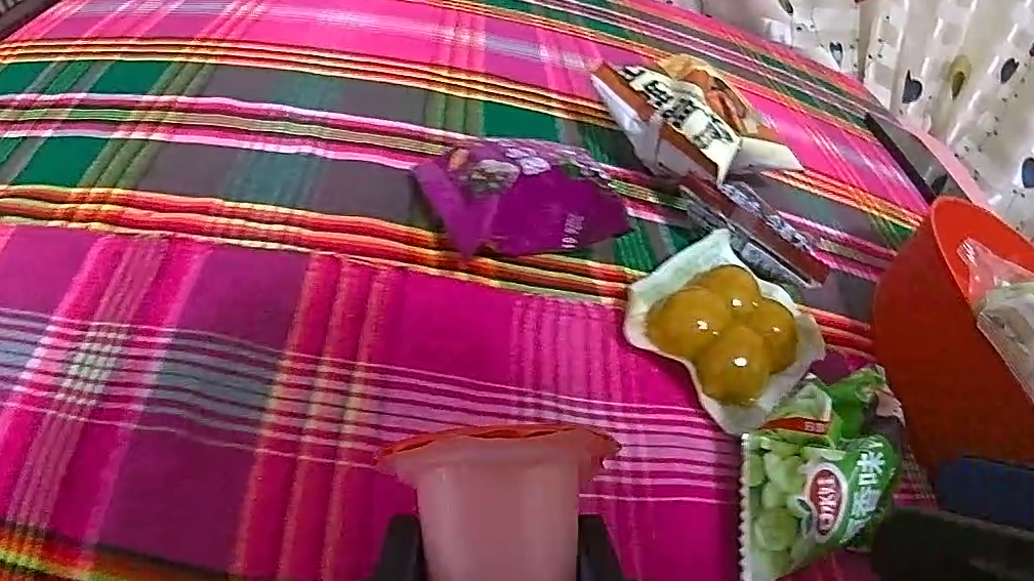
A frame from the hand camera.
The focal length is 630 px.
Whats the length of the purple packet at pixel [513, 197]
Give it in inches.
2.4in
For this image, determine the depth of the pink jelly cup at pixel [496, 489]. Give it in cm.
10.3cm
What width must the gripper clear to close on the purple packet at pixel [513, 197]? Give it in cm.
3.9cm
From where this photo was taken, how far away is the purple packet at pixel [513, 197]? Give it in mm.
195mm
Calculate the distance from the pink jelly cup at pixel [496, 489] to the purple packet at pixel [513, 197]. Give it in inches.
4.7in
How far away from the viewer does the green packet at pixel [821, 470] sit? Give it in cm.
15.2cm
